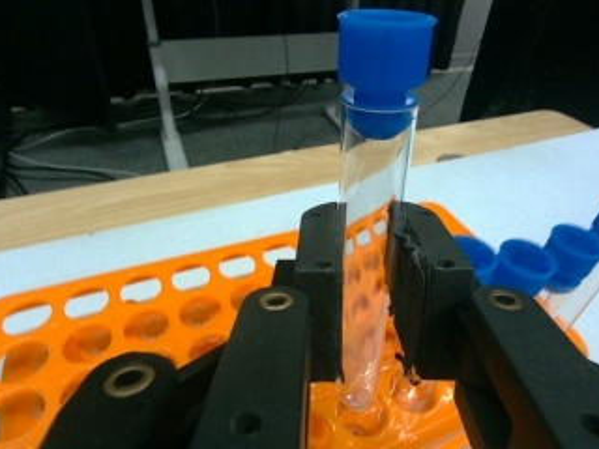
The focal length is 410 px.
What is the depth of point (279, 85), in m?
2.142
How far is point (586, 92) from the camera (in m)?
1.099
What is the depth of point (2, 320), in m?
0.168
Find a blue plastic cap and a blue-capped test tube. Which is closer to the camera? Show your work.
Blue plastic cap: pixel (577, 247), depth ≈ 12.5 cm
Blue-capped test tube: pixel (384, 34), depth ≈ 5.7 cm
Depths: 5.7 < 12.5
Answer: blue-capped test tube
